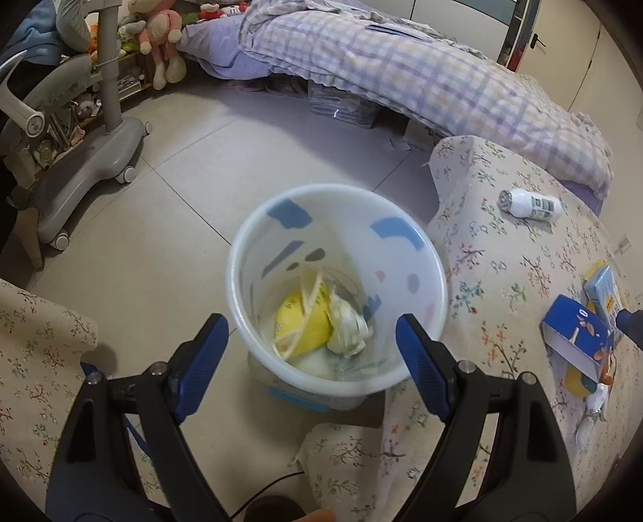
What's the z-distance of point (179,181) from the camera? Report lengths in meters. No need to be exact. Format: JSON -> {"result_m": 0.64}
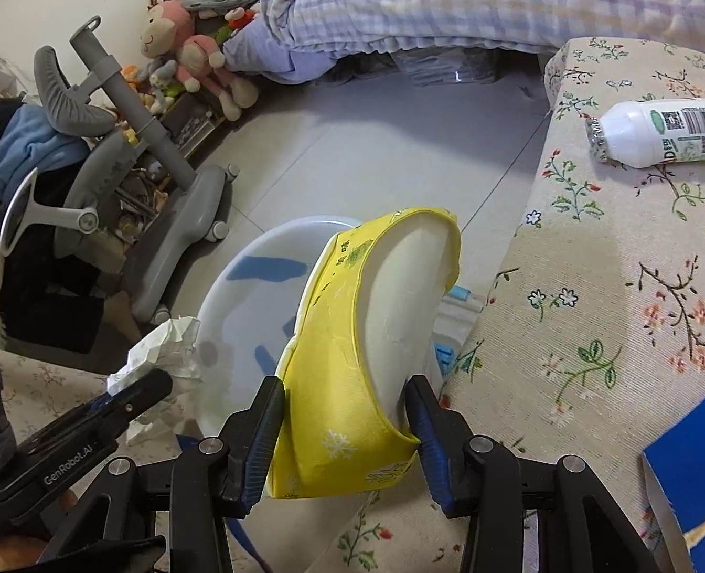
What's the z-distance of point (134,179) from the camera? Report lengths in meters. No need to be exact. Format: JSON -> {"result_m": 1.18}
